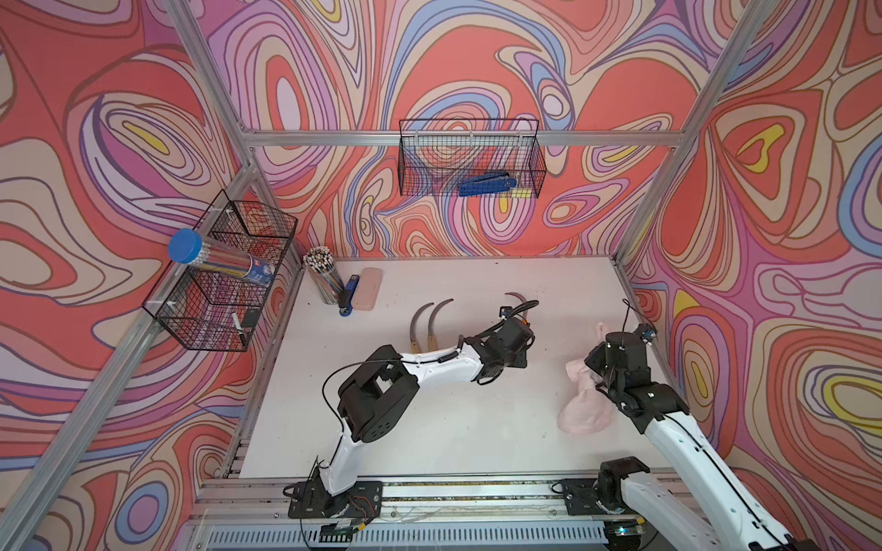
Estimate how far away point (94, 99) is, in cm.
53.7
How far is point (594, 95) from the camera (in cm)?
85.7
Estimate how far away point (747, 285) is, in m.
0.735
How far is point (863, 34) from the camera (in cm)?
53.2
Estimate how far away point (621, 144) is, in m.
0.957
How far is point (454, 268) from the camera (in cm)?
122.0
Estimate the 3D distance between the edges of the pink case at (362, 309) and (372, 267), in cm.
18.2
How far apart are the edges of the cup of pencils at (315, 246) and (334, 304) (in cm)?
20.1
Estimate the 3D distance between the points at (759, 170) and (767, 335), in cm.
34.5
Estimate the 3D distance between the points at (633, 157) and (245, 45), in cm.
103.8
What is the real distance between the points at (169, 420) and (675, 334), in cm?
126.9
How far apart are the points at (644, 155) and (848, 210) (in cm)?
50.2
